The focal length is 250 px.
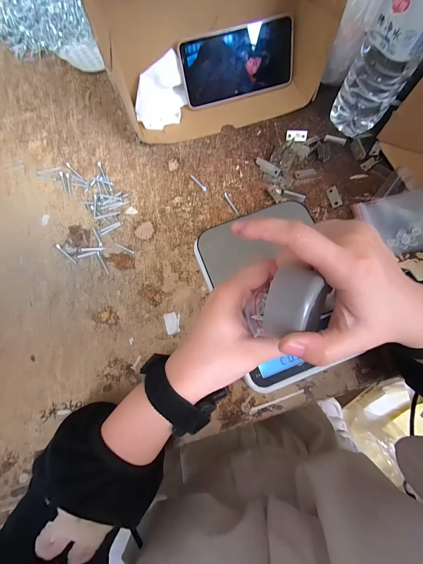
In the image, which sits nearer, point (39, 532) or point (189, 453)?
point (39, 532)

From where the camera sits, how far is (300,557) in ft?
0.65

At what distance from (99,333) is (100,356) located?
0.03m

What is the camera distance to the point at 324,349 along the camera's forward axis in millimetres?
145

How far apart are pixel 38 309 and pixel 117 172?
0.21 m

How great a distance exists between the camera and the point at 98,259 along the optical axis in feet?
1.06

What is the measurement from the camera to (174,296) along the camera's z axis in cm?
30.8

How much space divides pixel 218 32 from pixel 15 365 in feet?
1.61

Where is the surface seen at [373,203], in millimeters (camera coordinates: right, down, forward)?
(215, -104, 333)

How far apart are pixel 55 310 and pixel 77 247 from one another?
0.08 meters

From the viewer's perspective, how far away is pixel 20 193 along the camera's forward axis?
1.169 feet

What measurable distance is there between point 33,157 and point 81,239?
16.3 centimetres

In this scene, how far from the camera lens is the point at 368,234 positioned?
17.1 cm

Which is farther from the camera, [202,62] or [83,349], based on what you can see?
[202,62]

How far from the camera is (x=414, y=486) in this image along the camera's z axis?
0.25 meters

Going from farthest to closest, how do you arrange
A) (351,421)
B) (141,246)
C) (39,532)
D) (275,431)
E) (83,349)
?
(351,421) > (275,431) > (141,246) > (83,349) > (39,532)

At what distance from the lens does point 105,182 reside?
13.99 inches

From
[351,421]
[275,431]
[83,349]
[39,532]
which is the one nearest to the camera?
[39,532]

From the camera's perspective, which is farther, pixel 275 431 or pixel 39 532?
pixel 275 431

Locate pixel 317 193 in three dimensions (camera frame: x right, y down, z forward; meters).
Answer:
(0.146, -0.123, 0.345)

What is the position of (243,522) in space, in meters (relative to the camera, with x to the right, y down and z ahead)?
(0.028, 0.210, 0.218)

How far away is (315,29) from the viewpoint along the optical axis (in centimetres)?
32.6

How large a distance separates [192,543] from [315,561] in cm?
9.6
